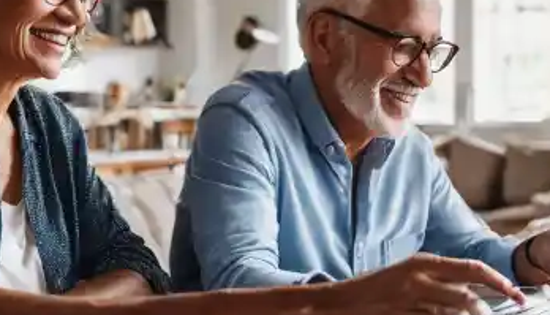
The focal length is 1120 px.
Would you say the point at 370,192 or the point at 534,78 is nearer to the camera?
the point at 370,192

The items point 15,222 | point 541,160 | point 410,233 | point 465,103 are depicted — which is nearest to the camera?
point 15,222

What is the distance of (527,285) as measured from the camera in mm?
1606

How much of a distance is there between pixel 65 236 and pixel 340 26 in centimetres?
51

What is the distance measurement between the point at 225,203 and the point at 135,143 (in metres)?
4.80

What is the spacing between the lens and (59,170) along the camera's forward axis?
1622 millimetres

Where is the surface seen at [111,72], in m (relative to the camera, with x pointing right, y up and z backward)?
(-0.96, 0.50, -6.56)

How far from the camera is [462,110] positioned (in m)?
6.16

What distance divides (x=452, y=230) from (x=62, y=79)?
4.63 meters

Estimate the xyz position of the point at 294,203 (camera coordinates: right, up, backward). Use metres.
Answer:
(0.03, -0.07, -1.62)

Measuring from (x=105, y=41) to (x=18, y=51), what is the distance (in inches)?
187

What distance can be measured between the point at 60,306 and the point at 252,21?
16.9ft

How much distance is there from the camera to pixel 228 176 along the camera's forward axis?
4.95 ft

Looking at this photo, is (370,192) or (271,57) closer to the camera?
(370,192)

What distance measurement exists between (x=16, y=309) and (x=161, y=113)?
17.2 feet

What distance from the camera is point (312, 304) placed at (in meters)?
1.08

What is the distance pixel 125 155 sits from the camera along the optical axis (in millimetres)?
5984

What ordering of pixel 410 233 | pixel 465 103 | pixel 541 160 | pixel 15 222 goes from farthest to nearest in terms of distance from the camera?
pixel 465 103
pixel 541 160
pixel 410 233
pixel 15 222

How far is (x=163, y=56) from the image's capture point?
692cm

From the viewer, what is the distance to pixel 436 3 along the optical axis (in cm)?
170

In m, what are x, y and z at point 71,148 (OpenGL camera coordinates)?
(-0.30, 0.01, -1.65)

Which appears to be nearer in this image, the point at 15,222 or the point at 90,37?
the point at 15,222

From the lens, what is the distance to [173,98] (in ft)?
21.9
